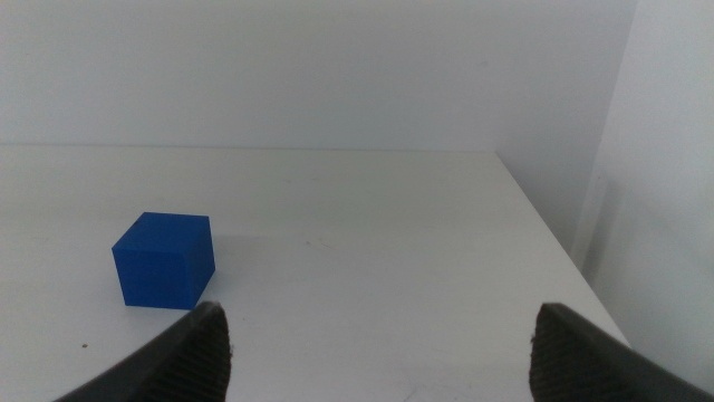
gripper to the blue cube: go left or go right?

The blue cube? left.

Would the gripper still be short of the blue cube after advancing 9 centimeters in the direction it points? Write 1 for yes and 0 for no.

1

